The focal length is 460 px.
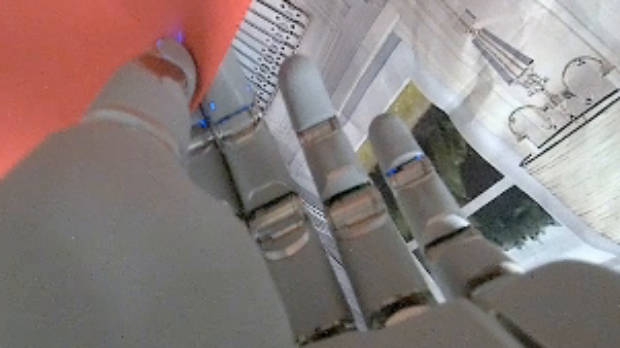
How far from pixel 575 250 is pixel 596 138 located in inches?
4.57

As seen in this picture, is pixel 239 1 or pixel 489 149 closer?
pixel 239 1

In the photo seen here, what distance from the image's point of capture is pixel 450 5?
405 mm

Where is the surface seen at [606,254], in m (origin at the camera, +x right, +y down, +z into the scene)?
(0.264, 0.070, 0.454)

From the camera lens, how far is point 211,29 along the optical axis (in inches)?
5.04

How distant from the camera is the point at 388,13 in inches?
17.57

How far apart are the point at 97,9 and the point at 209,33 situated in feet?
0.115

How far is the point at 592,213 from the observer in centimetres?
43.3

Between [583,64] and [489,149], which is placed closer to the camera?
[583,64]

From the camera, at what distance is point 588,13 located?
0.357 meters

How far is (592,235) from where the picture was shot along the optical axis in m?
0.447

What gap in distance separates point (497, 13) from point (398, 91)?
0.379 ft

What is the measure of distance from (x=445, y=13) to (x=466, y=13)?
1.7 cm

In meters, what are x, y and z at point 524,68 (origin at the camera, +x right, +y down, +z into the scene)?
(0.164, -0.074, 0.397)

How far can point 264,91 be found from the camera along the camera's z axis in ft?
1.918

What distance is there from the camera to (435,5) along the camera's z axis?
1.357 feet
